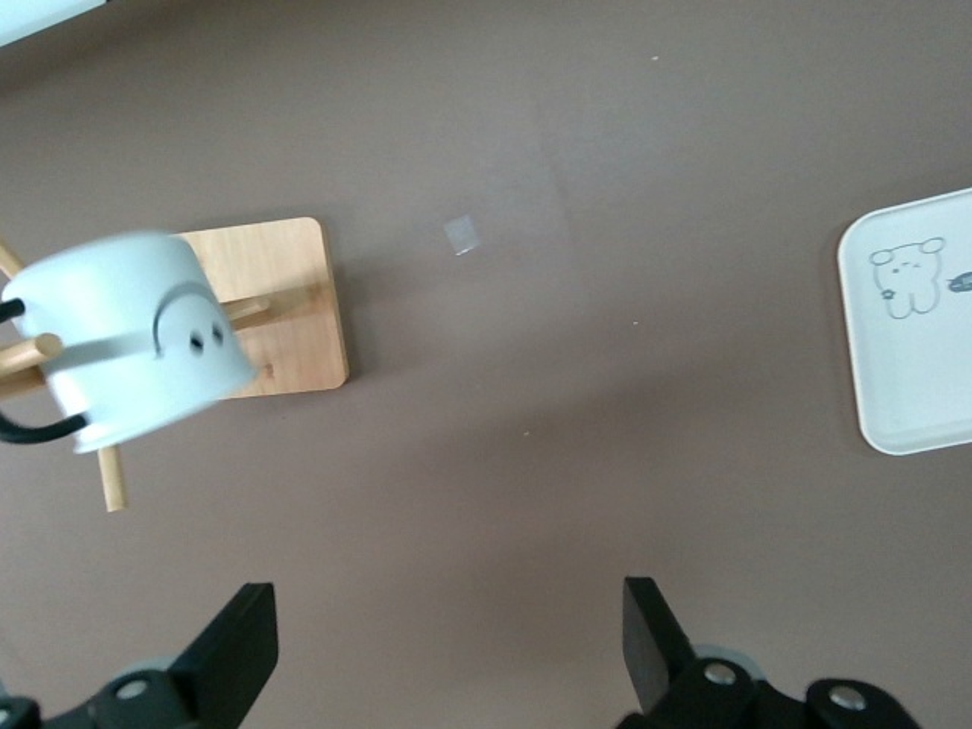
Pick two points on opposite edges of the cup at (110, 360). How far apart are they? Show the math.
Physical span ≈ 9.1 cm
Edges: (68, 250), (139, 435)
Apparent span = sqrt((139 - 68)^2 + (435 - 250)^2) = 198 px
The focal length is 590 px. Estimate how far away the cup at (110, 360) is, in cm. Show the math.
Depth = focal length * physical span / apparent span = 590 * 9.1 / 198 = 27.1 cm
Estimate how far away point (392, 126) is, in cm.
51.2
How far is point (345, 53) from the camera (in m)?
0.503
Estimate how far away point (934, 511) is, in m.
0.543
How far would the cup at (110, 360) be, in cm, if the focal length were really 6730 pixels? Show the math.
Depth = focal length * physical span / apparent span = 6730 * 9.1 / 198 = 309.3 cm
